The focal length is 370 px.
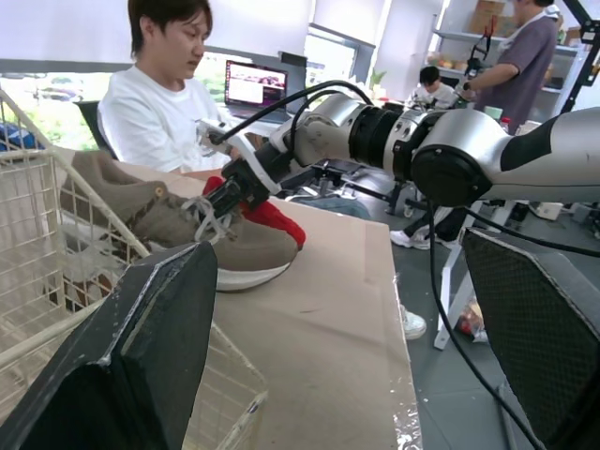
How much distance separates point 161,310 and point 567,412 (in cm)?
7.2

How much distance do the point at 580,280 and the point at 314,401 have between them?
0.27m

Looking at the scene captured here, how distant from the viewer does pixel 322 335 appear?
0.37m

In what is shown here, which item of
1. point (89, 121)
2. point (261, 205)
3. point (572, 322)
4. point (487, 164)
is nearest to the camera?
point (572, 322)

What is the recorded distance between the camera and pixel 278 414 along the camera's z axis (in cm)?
27.8

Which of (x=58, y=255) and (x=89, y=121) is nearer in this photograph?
(x=58, y=255)

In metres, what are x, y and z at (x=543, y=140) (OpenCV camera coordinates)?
(0.172, -0.057, 0.266)

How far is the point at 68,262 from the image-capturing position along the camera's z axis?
309mm

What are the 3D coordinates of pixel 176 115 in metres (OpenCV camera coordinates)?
(-0.317, -0.260, 0.927)

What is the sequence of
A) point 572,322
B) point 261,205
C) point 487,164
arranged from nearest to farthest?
point 572,322
point 487,164
point 261,205

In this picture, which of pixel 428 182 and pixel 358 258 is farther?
pixel 358 258

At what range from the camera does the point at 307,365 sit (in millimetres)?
330

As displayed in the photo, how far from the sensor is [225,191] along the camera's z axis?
0.39 meters

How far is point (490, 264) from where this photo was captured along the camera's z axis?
86mm

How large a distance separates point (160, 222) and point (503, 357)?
333mm

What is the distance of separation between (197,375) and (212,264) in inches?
1.01

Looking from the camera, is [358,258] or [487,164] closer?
[487,164]

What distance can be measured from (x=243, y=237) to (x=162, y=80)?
2.299 ft

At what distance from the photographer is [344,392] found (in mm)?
311

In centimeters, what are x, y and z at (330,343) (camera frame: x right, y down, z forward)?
(2.6, 12.1, 36.0)

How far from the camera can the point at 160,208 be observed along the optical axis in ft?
1.18

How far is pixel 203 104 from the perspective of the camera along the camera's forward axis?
3.329ft

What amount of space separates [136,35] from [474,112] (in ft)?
2.80
